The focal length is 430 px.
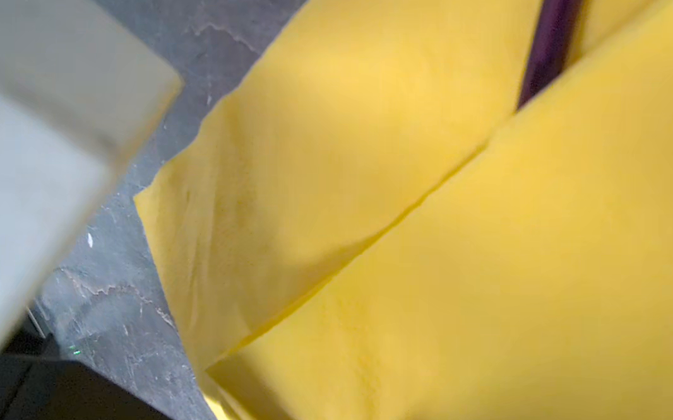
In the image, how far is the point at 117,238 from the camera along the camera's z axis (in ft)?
0.644

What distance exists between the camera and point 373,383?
3.43 inches

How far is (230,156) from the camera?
11.7cm

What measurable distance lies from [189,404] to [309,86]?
141mm

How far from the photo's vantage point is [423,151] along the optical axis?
0.239ft

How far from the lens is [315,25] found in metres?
0.088

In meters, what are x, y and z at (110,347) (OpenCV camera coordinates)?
(-0.118, 0.070, 0.237)

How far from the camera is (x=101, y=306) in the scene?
0.236 metres

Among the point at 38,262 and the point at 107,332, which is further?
the point at 107,332

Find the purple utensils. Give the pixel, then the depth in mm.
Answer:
(562, 23), 54 mm

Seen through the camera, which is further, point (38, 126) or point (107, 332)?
point (107, 332)

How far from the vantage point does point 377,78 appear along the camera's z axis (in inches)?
3.06

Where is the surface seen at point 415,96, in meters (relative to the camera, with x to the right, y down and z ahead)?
(0.014, -0.018, 0.072)

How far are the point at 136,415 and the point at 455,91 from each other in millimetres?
90

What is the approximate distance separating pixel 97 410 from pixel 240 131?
0.066 metres

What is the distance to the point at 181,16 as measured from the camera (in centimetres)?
12.7
